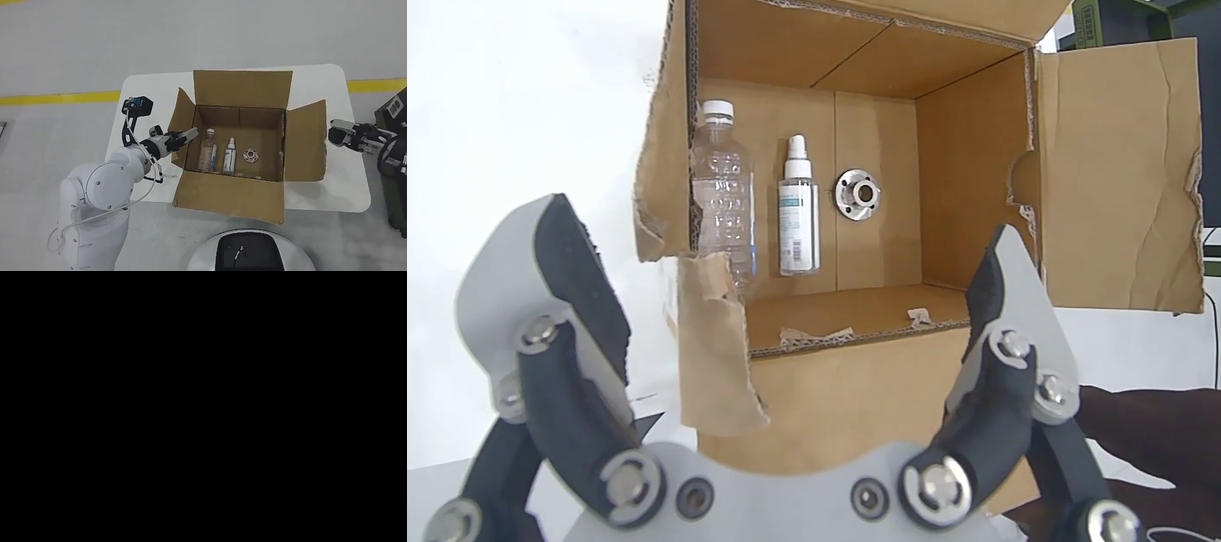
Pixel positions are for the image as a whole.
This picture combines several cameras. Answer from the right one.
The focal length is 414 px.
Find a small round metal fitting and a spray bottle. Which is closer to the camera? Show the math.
Small round metal fitting: pixel (859, 192), depth ≈ 45.9 cm
Spray bottle: pixel (799, 210), depth ≈ 40.2 cm
Depths: 40.2 < 45.9
Answer: spray bottle
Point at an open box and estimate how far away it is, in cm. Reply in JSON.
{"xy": [854, 388], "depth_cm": 26.5}
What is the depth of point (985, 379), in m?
0.08
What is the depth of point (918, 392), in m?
0.28
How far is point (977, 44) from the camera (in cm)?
34.3
